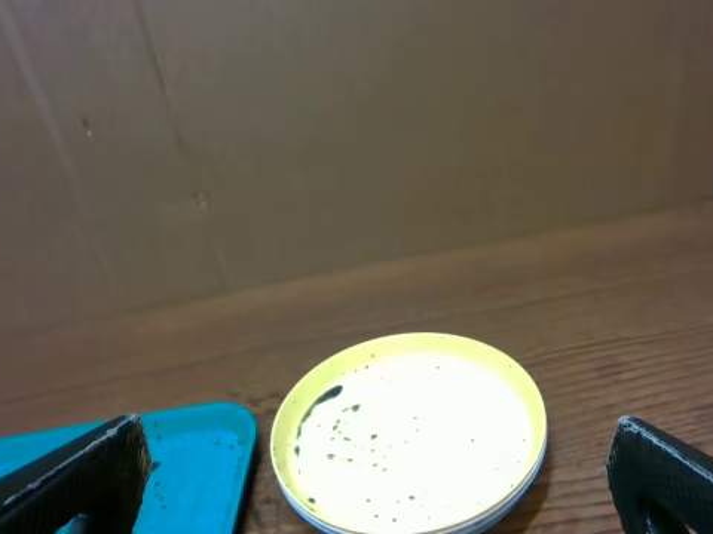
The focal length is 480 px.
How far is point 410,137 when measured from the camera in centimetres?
57.1

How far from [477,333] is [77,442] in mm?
401

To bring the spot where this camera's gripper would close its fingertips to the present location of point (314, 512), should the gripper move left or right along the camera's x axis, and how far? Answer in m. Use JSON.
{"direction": "left", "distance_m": 0.027}

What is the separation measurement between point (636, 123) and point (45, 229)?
737 mm

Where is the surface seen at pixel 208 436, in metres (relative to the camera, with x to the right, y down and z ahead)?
(-0.116, 0.134, 0.384)

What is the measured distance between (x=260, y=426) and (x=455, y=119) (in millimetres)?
399

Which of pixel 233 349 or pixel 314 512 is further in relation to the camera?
pixel 233 349

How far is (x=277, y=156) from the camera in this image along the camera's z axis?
22.71 inches

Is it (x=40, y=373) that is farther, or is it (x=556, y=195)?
(x=556, y=195)

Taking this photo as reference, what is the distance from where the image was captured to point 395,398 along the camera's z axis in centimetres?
36.8

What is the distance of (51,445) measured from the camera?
408 millimetres

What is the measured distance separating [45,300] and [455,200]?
0.549 m

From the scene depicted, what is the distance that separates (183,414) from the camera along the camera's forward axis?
0.399 m

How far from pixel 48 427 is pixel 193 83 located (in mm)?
377

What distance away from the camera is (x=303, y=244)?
622mm

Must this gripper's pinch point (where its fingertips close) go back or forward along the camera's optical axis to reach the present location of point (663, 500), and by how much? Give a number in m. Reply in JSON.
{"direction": "back", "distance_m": 0.019}

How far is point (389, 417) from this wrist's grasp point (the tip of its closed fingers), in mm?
267

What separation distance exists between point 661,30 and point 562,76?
4.73 inches

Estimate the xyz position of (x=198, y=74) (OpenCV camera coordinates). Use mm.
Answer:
(-175, -213, 539)

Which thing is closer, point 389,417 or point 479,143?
point 389,417

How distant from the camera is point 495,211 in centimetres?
61.1

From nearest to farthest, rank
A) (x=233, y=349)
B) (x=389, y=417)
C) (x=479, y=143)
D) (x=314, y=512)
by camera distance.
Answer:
(x=314, y=512) → (x=389, y=417) → (x=233, y=349) → (x=479, y=143)

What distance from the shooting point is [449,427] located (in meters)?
0.331

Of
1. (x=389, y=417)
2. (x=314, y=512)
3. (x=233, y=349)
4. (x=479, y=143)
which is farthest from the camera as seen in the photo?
(x=479, y=143)

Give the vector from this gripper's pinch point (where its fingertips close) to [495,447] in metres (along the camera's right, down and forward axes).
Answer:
(0.086, 0.082, 0.212)

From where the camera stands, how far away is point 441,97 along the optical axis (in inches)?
21.80

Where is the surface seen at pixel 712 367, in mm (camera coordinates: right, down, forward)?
(266, 75, 346)
